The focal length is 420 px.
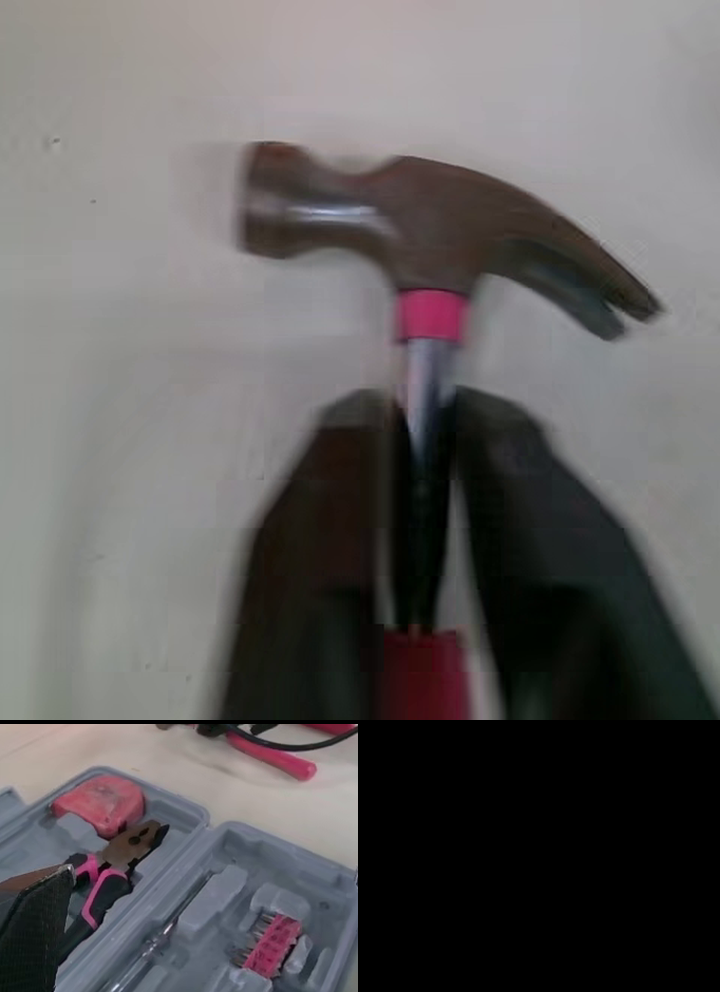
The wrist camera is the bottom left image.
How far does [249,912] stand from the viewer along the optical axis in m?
0.27

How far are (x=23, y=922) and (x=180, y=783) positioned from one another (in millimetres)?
325

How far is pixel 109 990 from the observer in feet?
0.73

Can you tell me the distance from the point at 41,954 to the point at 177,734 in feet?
1.32

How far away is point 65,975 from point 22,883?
15.4 centimetres

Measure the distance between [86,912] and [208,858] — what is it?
0.310 feet

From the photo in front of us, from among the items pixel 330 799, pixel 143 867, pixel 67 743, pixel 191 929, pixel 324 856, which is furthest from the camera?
pixel 67 743

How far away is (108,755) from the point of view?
1.364 ft

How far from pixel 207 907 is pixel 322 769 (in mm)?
234

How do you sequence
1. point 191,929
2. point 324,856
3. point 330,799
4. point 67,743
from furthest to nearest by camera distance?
point 67,743 > point 330,799 > point 324,856 > point 191,929

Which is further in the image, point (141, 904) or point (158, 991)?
point (141, 904)

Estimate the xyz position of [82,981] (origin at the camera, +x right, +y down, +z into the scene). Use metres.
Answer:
(-0.050, 0.064, 0.217)

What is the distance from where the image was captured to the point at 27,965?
7.3 cm

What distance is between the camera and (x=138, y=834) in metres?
0.30

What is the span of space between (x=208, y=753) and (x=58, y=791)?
0.17m

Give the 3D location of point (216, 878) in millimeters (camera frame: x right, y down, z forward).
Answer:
(26, 14, 281)

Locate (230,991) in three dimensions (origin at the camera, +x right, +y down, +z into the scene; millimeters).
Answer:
(28, 71, 222)

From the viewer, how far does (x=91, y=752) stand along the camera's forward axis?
1.376 feet

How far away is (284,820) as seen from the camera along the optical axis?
35.6 cm

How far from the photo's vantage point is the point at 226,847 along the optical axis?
30.9 cm

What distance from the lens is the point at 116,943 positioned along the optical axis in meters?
0.23

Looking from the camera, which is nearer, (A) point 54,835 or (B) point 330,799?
(A) point 54,835

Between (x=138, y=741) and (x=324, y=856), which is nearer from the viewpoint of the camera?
(x=324, y=856)
